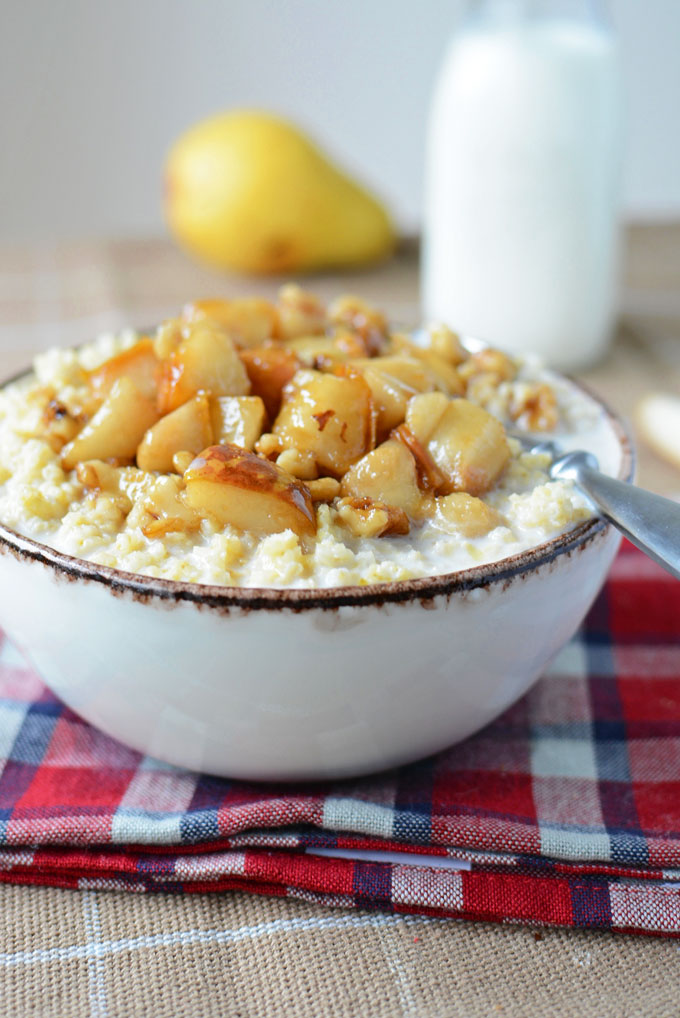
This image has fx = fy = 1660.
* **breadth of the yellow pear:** 63 mm
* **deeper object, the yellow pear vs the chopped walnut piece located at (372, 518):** the yellow pear
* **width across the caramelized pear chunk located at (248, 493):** 15 mm
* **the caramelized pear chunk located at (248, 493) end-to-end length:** 27 mm
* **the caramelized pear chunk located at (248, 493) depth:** 330 mm
